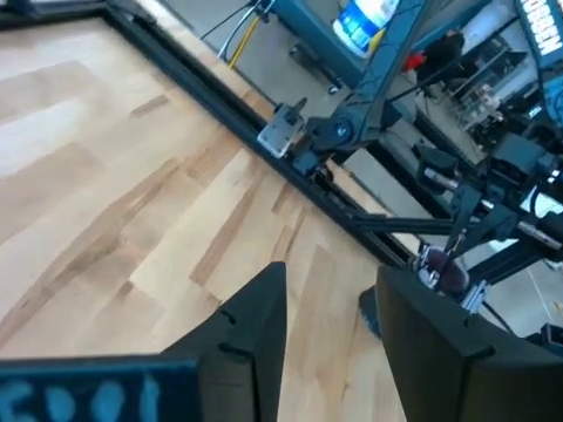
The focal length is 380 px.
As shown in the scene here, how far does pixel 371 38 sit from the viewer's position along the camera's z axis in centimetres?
79.6

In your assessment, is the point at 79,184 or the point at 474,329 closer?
the point at 474,329

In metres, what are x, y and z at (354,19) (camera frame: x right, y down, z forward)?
(0.155, -0.403, 0.790)

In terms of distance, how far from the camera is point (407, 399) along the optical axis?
8.2cm

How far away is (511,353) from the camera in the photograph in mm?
58

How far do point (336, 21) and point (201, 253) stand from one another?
0.65 metres

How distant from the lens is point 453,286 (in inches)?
20.01

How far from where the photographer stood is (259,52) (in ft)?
10.10

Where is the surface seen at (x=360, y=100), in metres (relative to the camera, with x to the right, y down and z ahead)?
(0.114, -0.159, 0.541)

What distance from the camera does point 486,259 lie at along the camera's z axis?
24.60 inches

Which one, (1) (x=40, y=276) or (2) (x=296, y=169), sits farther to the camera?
(2) (x=296, y=169)

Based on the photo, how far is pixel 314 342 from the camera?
0.45m

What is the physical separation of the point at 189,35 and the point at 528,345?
29.52 inches

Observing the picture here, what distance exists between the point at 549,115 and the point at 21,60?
589 mm

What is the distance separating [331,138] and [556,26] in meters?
0.30

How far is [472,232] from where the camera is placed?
1.357 feet

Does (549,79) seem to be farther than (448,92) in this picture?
No

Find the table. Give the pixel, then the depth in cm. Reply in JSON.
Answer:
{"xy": [329, 317], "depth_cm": 48.7}
